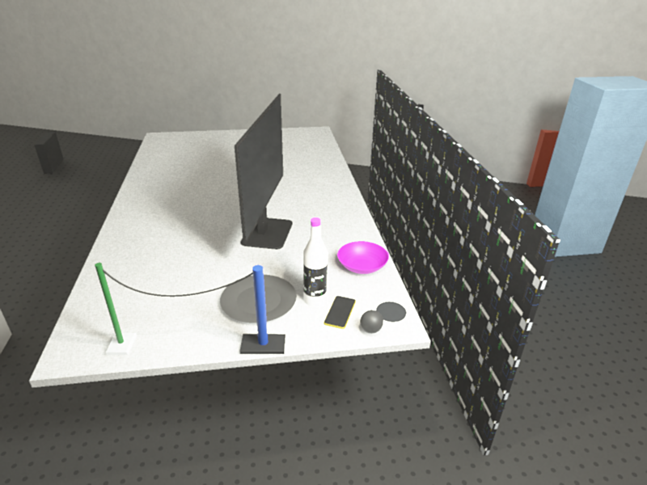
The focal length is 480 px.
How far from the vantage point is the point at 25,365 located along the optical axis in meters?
2.10

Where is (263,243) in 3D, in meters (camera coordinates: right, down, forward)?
(-0.231, 0.005, 1.822)

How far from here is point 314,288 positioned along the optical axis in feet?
4.89

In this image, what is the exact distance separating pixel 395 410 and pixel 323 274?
0.80 meters

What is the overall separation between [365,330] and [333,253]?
0.45m

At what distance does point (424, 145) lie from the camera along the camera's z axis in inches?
84.61

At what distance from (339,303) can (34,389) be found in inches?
55.27

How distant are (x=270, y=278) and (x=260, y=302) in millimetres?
359

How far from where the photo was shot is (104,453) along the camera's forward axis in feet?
5.73

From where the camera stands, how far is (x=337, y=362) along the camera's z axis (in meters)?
2.14

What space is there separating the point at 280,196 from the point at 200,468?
1.15 m

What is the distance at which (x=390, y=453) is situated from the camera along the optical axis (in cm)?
176.4

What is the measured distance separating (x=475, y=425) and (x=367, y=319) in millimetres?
779

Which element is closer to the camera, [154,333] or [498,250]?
[154,333]

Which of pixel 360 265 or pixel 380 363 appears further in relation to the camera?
pixel 380 363

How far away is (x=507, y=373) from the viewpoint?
1.54 m

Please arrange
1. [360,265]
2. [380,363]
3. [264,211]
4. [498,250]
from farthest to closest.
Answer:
[380,363]
[264,211]
[360,265]
[498,250]

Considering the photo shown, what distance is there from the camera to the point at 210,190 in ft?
7.28

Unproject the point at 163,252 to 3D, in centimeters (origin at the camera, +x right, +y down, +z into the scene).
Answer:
(-59.7, 3.8, 177.9)

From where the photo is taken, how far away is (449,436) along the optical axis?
1.83 metres

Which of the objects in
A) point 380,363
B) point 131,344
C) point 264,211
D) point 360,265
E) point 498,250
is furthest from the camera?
point 380,363

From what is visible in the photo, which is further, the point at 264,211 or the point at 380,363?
the point at 380,363

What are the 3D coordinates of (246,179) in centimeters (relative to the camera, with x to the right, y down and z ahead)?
(-24.9, -20.2, 153.5)
